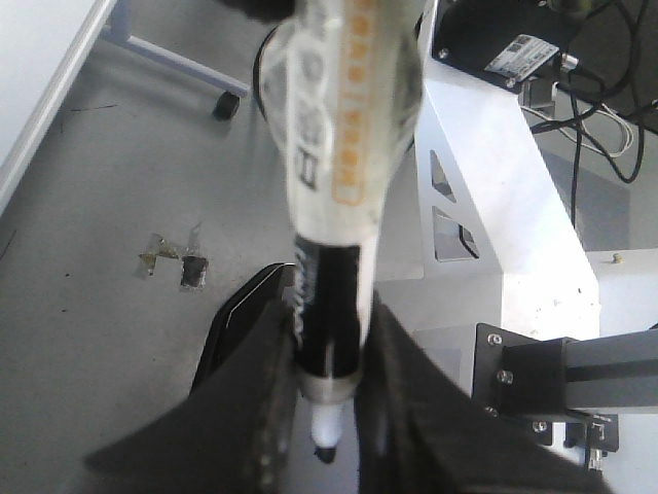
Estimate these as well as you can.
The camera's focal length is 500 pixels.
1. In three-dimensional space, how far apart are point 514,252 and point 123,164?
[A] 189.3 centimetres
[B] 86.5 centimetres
[B] 86.5 centimetres
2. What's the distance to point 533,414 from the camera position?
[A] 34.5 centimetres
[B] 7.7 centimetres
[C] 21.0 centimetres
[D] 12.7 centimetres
[A] 34.5 centimetres
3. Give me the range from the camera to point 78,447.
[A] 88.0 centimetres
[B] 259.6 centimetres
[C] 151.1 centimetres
[A] 88.0 centimetres
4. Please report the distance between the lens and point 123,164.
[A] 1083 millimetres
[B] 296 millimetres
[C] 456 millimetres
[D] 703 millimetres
[A] 1083 millimetres
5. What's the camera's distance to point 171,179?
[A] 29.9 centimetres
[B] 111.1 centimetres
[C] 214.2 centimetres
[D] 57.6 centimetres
[B] 111.1 centimetres
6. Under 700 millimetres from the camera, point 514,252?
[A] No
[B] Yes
[B] Yes
